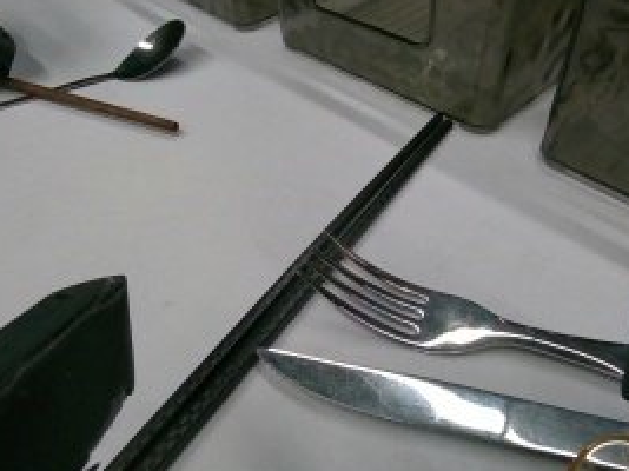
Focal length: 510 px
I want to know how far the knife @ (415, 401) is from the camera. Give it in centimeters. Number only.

14.5

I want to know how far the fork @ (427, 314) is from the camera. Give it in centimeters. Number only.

16.7

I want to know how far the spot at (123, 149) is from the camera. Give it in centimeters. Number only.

25.6

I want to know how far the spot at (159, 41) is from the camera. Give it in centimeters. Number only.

29.9

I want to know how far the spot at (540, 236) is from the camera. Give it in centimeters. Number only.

18.7

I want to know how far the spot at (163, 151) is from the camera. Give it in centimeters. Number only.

25.1

